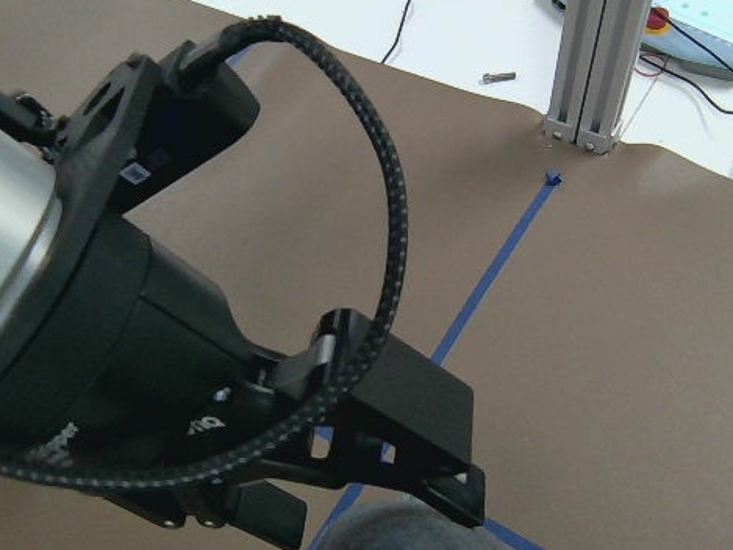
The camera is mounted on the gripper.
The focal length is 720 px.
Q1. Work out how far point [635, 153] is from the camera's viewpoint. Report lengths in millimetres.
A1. 703 mm

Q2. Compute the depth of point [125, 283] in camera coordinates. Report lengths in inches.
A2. 7.6 in

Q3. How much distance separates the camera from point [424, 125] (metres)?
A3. 0.754 m

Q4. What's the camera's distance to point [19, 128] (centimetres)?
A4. 24.2 cm

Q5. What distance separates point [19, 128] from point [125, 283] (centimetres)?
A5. 8.8 cm

